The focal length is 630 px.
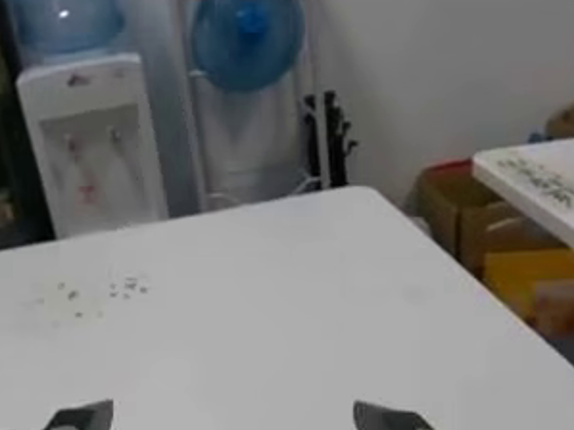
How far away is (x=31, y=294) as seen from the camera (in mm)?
573

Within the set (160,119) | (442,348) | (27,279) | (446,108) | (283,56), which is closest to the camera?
(442,348)

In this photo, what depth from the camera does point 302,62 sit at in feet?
6.24

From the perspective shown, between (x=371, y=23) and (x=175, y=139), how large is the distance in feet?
2.22

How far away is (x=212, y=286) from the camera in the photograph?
55.5 centimetres

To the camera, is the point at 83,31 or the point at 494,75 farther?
the point at 494,75

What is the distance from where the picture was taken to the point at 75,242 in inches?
27.01

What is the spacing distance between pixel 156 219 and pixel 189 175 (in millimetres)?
373

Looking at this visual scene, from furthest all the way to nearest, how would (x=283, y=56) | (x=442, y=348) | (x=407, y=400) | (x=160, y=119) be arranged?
(x=160, y=119), (x=283, y=56), (x=442, y=348), (x=407, y=400)

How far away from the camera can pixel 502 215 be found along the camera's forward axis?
1.89m

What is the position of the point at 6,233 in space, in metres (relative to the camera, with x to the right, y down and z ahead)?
(-0.793, 0.049, 1.693)

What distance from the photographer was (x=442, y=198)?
2006 mm

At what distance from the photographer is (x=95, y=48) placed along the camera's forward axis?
154.3 cm

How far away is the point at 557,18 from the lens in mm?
2108

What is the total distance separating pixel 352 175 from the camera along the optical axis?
2121 millimetres

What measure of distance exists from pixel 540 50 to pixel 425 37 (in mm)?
390

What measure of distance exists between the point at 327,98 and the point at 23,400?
1558mm

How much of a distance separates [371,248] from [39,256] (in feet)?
1.16

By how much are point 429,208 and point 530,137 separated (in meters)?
0.42

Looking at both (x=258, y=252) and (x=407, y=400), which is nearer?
(x=407, y=400)

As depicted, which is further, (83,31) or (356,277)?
(83,31)

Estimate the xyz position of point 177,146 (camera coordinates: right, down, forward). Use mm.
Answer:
(-343, -209, 1937)

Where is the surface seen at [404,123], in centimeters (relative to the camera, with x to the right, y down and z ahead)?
(36.4, -28.6, 210.4)
